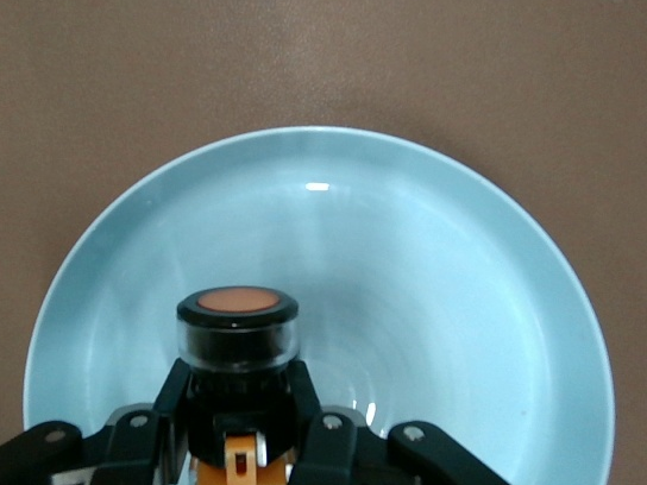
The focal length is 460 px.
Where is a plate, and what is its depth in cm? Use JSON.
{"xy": [447, 316], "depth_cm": 15.7}
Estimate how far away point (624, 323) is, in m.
0.160
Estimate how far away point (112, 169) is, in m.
0.162
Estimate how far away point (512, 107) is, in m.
0.156
